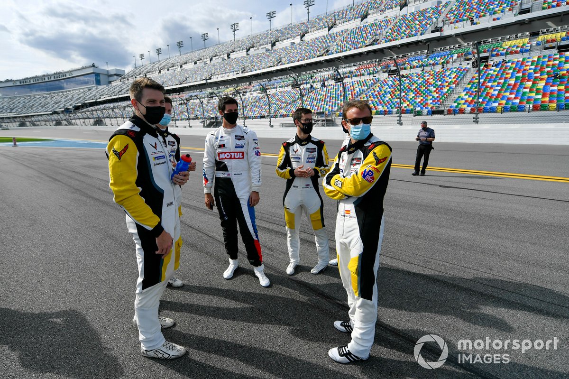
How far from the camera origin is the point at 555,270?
332cm

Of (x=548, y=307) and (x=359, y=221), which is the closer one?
(x=359, y=221)

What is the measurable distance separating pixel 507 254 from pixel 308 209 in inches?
105

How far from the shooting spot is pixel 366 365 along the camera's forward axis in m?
2.13

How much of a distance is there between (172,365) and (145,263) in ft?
2.65

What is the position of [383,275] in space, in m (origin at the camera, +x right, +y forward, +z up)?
(1.16, 3.37, -1.01)

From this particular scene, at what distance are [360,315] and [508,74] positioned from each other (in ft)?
97.3

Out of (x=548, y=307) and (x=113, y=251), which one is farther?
(x=113, y=251)

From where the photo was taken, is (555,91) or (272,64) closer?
(555,91)

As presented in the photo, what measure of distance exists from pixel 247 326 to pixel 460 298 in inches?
83.8

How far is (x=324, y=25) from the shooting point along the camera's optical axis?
5078 cm

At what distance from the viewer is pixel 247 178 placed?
3.38 m

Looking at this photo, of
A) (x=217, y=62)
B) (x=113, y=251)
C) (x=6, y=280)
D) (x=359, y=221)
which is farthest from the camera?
(x=217, y=62)

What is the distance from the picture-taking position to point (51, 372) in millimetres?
2090

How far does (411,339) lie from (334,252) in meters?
1.73

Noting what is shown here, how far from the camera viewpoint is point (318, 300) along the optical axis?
293cm

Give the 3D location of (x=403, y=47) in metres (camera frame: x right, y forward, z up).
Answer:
(14.56, 35.12, 17.31)

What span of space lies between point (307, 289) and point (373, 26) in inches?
1828

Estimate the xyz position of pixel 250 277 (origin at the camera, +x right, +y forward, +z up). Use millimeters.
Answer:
(-404, 3424, -1050)

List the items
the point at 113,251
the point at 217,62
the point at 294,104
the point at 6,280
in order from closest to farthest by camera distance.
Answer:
the point at 6,280 < the point at 113,251 < the point at 294,104 < the point at 217,62

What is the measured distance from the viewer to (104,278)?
3.39 metres

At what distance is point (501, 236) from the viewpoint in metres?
4.29

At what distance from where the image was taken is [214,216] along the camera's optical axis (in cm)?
561
